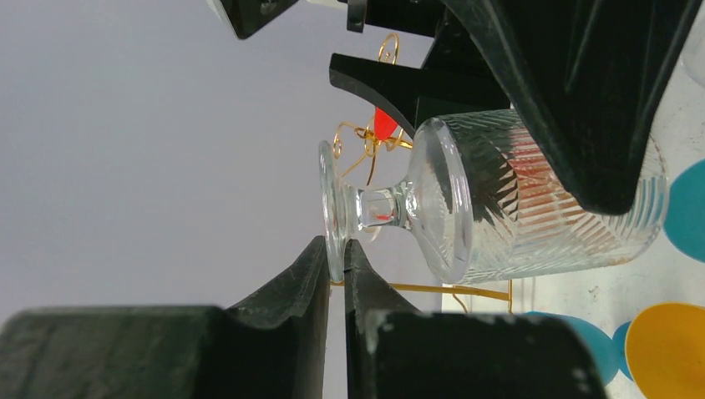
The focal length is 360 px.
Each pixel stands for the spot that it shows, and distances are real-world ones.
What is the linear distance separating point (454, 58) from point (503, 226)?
10.7 cm

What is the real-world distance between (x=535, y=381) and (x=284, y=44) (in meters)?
0.847

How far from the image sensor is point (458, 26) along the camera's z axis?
169 mm

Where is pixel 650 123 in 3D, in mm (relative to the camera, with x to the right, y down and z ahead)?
(79, -20, 96)

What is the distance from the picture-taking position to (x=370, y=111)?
2.719ft

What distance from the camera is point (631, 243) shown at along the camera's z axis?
12.5 centimetres

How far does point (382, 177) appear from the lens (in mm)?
827

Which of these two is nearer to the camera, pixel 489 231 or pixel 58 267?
pixel 489 231

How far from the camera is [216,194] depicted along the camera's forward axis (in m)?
0.677

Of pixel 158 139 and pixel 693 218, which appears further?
pixel 158 139

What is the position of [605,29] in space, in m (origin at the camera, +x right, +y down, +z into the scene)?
(0.065, -0.044, 0.093)

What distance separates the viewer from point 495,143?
117 millimetres

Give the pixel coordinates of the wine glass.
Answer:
[449,208]

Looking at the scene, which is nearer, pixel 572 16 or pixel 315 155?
pixel 572 16

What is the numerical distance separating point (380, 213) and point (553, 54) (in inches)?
2.91

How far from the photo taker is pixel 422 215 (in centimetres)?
13.3

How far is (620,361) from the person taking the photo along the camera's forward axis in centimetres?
37.6

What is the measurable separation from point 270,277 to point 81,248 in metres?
0.313
